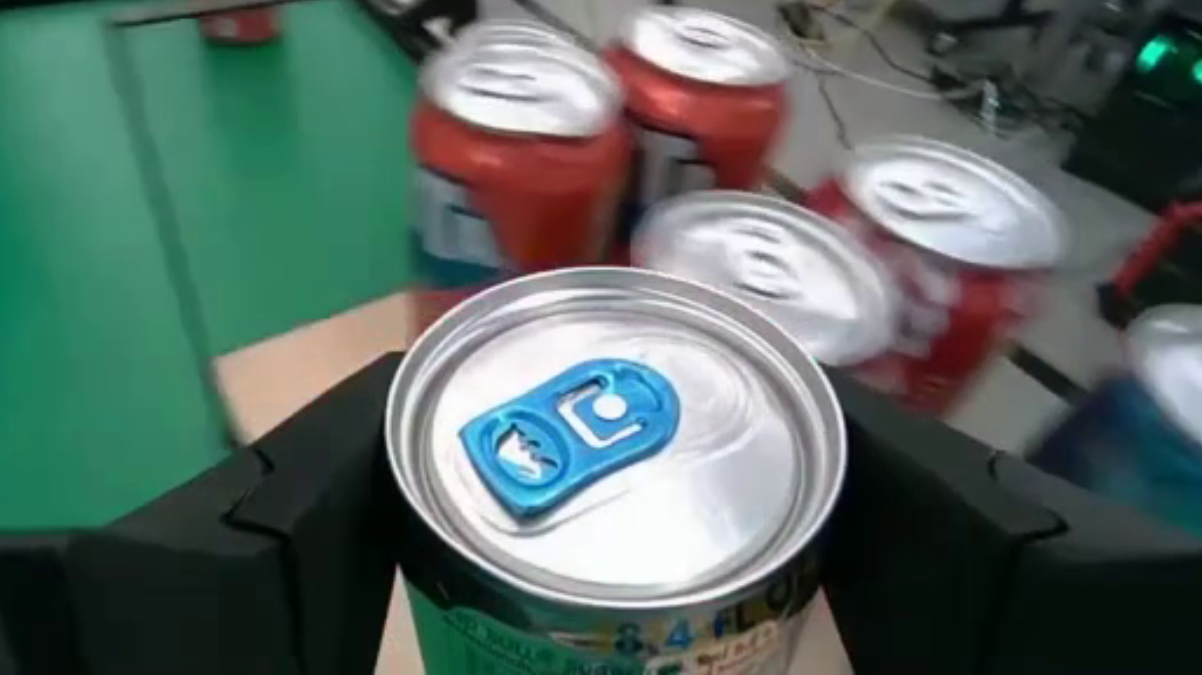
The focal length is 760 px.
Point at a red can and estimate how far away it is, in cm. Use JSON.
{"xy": [521, 132], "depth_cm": 19.8}
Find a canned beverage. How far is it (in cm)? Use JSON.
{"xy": [964, 228], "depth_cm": 18.6}
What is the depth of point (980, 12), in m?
2.735
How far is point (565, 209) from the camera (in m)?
0.207
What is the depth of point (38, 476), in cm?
28.9
